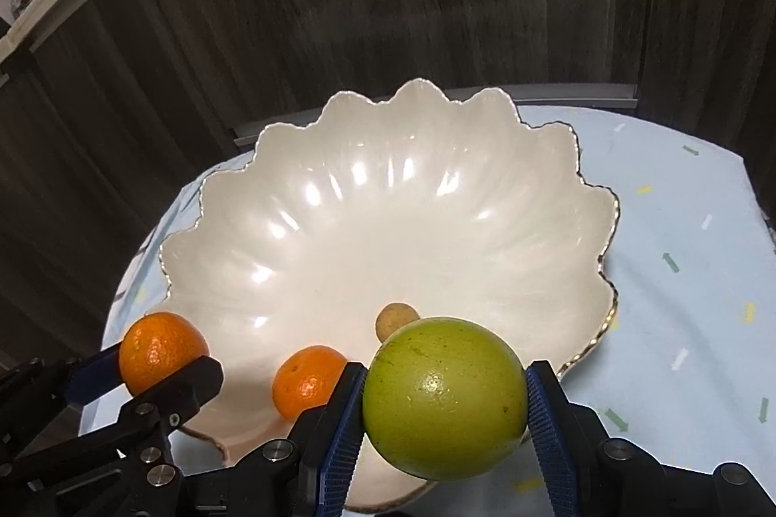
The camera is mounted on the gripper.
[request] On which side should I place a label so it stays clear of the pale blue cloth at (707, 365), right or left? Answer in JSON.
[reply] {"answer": "left"}
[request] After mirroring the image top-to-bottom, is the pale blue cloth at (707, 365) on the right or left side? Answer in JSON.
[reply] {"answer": "right"}
